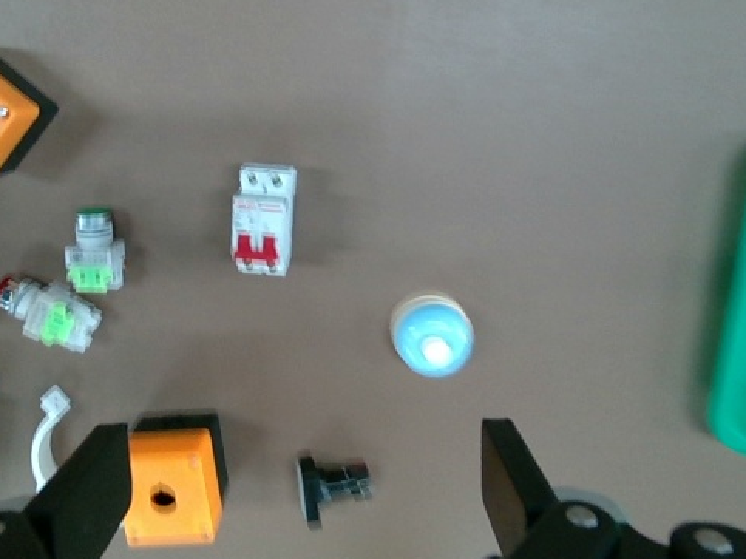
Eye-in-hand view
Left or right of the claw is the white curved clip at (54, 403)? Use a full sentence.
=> The white curved clip at (54, 403) is positioned to the gripper's left.
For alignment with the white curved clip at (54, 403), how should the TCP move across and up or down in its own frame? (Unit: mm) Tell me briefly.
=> Move 240 mm left and 147 mm down.
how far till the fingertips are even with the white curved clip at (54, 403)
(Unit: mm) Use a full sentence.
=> To be level with the white curved clip at (54, 403), the gripper must still advance 343 mm.
